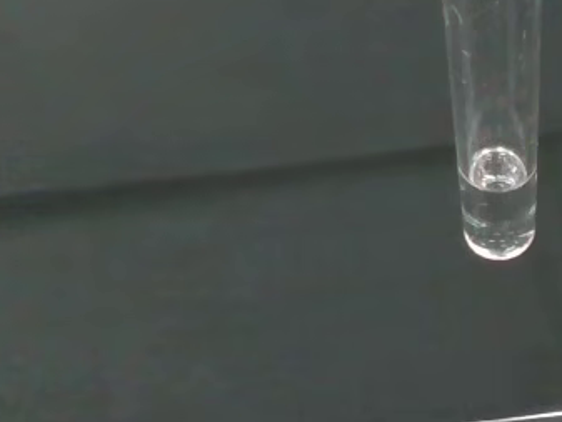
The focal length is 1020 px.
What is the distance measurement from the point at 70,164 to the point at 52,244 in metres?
0.055

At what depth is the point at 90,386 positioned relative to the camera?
0.456m

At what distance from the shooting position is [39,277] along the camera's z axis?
0.501 metres

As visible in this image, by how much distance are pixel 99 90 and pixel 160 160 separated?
7.1 centimetres

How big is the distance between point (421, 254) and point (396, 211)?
3.1cm

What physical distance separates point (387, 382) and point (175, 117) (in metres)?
0.208

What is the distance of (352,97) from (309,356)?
172 mm

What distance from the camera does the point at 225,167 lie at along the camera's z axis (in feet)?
1.766

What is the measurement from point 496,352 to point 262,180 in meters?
0.156

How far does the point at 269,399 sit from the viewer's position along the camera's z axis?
44.1cm

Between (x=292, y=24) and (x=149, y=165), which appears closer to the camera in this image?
(x=149, y=165)

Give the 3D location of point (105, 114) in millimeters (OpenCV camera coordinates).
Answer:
(-96, -54, 575)

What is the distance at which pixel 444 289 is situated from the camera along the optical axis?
0.470 m

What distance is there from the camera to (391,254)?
48.7cm

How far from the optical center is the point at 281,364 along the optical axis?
17.79 inches

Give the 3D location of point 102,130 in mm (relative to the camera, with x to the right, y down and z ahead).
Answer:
(-97, -44, 567)

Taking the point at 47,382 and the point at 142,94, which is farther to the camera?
the point at 142,94

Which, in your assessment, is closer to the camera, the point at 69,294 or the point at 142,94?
the point at 69,294

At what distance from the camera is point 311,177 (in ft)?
1.730

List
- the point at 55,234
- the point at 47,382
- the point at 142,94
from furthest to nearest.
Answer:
the point at 142,94 → the point at 55,234 → the point at 47,382

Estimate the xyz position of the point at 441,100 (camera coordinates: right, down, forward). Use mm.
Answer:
(88, -61, 557)

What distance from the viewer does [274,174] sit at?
0.532 meters

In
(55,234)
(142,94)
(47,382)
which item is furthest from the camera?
(142,94)
